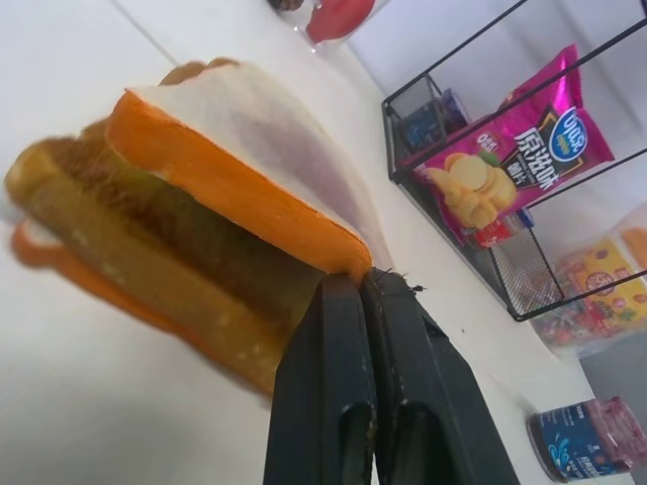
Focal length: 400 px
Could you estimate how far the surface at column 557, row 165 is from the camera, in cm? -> roughly 40.6 cm
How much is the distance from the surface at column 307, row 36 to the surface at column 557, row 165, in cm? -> roughly 28.8 cm
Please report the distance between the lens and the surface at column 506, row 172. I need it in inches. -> roughly 16.1 in
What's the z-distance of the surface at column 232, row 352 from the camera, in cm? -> roughly 12.9 cm
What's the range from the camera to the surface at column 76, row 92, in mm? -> roughly 145 mm
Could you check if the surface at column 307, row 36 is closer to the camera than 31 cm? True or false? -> false
